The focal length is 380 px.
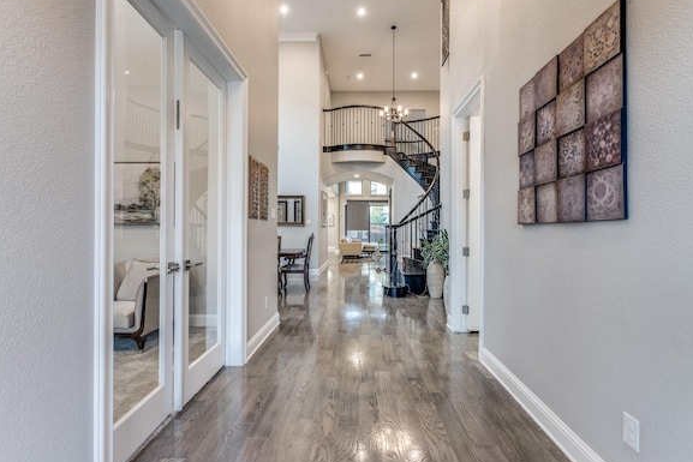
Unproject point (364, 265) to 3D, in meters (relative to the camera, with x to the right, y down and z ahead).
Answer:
(0.53, 1.00, 10.93)

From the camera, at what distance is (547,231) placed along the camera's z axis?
2.09 meters

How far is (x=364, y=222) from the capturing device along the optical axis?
17.5m

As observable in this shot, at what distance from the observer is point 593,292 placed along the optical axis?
1.68 meters

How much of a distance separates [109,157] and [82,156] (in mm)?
132

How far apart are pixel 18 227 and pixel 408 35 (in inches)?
343

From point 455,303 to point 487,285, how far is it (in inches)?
40.1

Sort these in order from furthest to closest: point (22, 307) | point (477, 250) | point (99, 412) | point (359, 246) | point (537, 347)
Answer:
1. point (359, 246)
2. point (477, 250)
3. point (537, 347)
4. point (99, 412)
5. point (22, 307)

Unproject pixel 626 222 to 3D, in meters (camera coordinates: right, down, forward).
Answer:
(1.10, -0.03, 1.47)

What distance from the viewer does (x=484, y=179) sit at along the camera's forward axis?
10.2 feet

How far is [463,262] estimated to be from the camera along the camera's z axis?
13.1 feet

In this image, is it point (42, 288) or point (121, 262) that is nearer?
point (42, 288)

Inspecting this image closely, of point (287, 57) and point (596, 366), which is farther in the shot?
point (287, 57)

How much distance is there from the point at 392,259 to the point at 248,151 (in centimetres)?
374

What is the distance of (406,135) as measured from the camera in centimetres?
1079

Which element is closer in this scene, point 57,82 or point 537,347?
point 57,82

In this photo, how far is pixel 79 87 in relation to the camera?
1322 millimetres

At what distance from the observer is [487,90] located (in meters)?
3.04

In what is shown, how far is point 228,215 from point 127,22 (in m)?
1.47

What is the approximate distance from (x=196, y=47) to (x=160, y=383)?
81.7 inches

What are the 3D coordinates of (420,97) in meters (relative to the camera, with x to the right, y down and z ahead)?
(2.31, -4.13, 11.65)

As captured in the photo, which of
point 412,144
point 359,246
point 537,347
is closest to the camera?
point 537,347

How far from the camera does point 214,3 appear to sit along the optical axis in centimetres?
247
